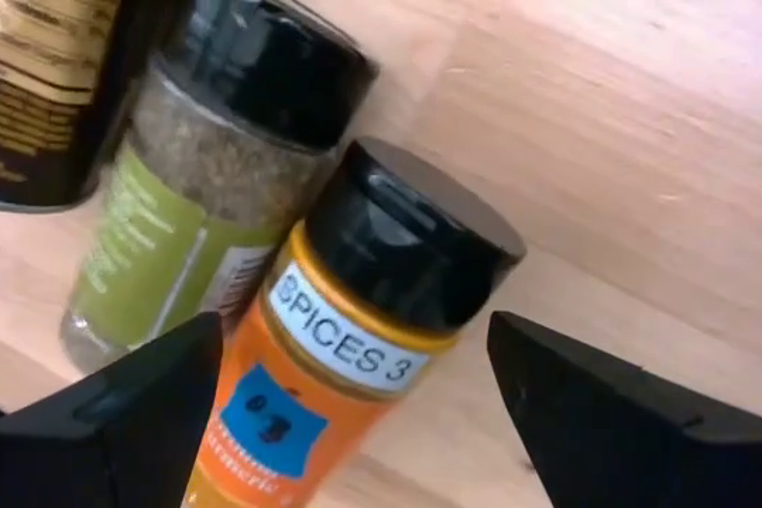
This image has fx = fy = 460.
> A person stands in front of the camera, facing it. Which of their hands, left or right, is farther from the black lid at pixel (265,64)?
Left.
> Which of the image's two halves, left or right, should you print if you want the black lid out of the print?
Right.
